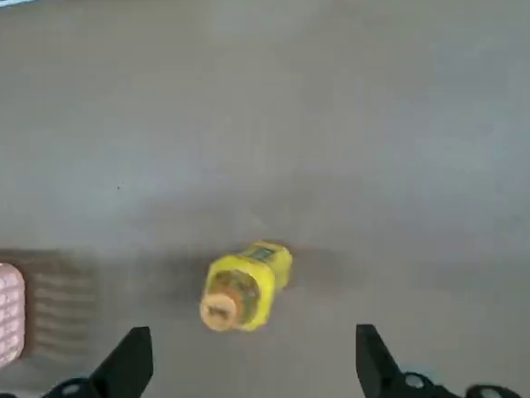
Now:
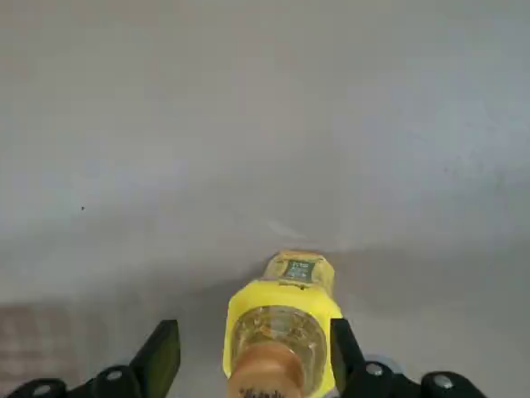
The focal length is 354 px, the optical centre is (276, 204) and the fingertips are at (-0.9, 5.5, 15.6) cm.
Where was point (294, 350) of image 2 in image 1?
[243, 295]
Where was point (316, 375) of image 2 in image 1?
[255, 311]
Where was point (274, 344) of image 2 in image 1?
[231, 290]
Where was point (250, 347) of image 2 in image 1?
[221, 289]
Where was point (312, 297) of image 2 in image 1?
[259, 269]
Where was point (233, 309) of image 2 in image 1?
[215, 269]
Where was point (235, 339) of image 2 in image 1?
[211, 283]
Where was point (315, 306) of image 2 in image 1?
[260, 275]
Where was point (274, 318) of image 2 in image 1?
[235, 277]
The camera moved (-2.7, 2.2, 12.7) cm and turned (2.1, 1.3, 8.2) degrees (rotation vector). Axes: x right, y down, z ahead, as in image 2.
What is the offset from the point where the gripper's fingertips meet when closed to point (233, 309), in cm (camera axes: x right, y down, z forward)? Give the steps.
In image 1: (215, 269)
Lens distortion: small
With the camera's turn undone = (215, 269) rotated by (-2.1, -1.3, -8.2) degrees = (217, 291)
Disparity in y = 291 - 309 = -18 px
Pixels from centre = 291 - 204 = 87 px
Depth = (focal length × move down - pixels from centre × move ahead) / disparity = (354 × 2.2 - 87 × 12.7) / (-18) = (778.8 - 1104.9) / (-18) = -326.1 / (-18) = 18.1 cm
Right of the camera = (x - centre x) × depth / focal length = (233 - 276) × 18.1 / 354 = -2.2 cm
Down from the camera = (y - centre y) × depth / focal length = (309 - 204) × 18.1 / 354 = 5.4 cm
From the fingertips = (right, down, depth) - fingertips = (-2.2, 5.4, 18.1) - (-0.9, 5.5, 15.6) = (-1.3, -0.1, 2.5) cm
Would the fingertips close on that exact spot? no
